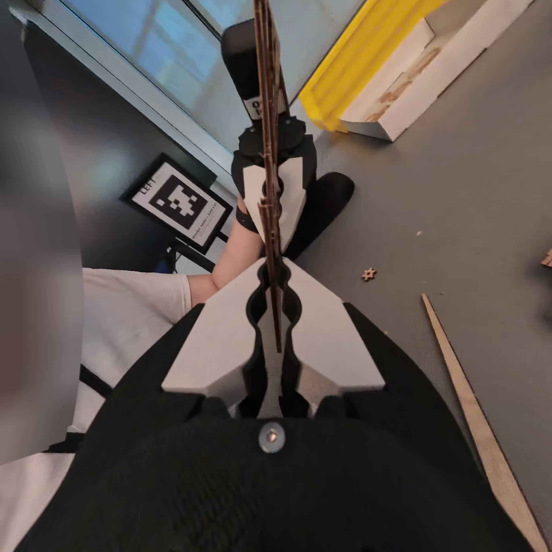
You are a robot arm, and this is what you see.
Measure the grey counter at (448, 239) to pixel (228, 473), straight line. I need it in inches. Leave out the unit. 7.0
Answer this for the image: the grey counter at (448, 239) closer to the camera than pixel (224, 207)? yes
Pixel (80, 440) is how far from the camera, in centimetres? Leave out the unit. 21.2
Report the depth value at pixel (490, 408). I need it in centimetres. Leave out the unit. 9.6
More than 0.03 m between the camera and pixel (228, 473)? yes
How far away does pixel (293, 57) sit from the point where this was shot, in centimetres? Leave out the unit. 223.2
